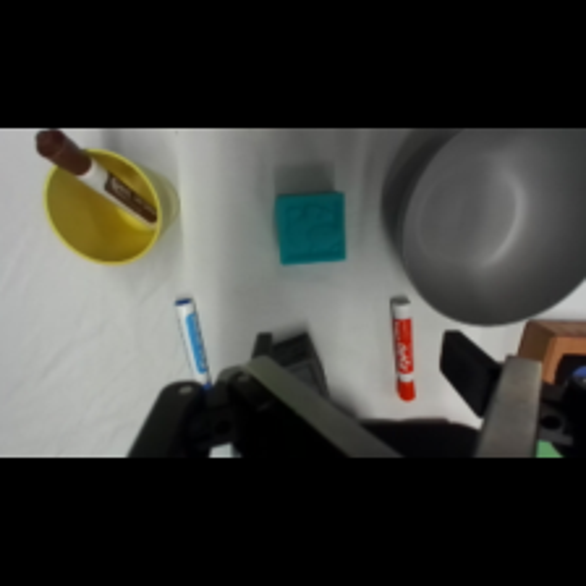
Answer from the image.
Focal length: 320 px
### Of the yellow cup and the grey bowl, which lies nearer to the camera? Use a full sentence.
Of the grey bowl and the yellow cup, the one nearer the lens is the yellow cup.

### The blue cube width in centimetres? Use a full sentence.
Side to side, the width of the blue cube is about 5.4 cm.

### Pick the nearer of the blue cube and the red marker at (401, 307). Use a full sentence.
Between the blue cube and the red marker at (401, 307), the lens is nearest to the blue cube.

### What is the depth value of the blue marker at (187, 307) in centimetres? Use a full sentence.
The scene depth at the blue marker at (187, 307) is 31.6 cm.

